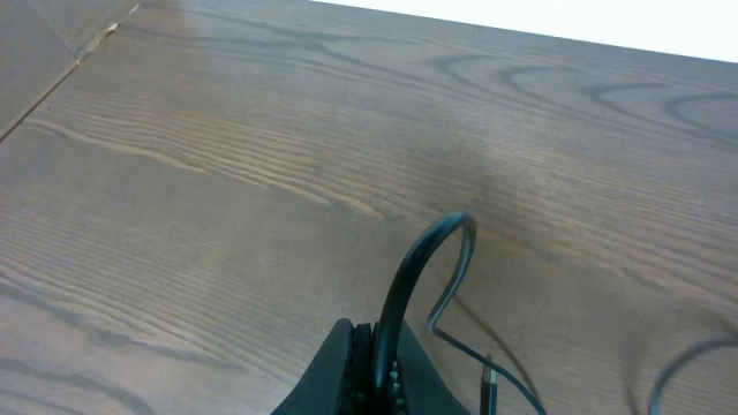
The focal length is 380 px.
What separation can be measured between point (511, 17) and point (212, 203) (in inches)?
18.63

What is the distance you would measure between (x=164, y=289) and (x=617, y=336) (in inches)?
17.04

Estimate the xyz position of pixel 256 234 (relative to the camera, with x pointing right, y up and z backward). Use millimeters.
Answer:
(-123, -28, -400)

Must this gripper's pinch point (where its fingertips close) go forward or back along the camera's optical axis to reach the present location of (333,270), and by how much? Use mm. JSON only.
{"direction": "forward", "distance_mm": 281}

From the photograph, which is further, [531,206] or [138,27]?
[138,27]

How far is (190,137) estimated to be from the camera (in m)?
0.47

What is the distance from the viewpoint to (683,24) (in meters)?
0.47

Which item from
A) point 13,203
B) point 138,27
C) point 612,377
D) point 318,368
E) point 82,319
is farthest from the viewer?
point 138,27

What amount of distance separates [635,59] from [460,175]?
1.030 feet

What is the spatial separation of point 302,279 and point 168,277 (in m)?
0.14

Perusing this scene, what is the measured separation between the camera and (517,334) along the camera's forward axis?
33.8 centimetres

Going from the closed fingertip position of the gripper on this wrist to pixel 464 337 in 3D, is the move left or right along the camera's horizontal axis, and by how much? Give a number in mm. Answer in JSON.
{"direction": "right", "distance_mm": 85}

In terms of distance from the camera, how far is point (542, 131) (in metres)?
0.45

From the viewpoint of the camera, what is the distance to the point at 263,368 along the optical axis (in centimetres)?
33.4

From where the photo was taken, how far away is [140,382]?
1.094 ft

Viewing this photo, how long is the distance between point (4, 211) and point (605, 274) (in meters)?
0.66

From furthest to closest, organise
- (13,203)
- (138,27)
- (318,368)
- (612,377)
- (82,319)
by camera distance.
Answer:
(138,27) > (13,203) > (82,319) > (612,377) > (318,368)

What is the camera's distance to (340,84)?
503mm

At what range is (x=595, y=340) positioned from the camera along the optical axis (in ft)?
1.09

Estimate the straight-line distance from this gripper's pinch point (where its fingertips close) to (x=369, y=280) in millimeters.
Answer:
276

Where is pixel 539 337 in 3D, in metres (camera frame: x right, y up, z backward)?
(0.151, -0.116, -0.336)

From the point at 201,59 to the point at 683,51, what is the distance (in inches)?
26.29

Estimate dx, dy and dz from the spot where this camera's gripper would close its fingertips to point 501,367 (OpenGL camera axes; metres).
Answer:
(0.114, -0.105, -0.231)

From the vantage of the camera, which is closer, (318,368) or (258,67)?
(318,368)

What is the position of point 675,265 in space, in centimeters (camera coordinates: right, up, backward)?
(29.7, -5.6, -36.2)

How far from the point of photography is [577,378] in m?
0.32

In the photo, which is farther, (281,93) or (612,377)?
(281,93)
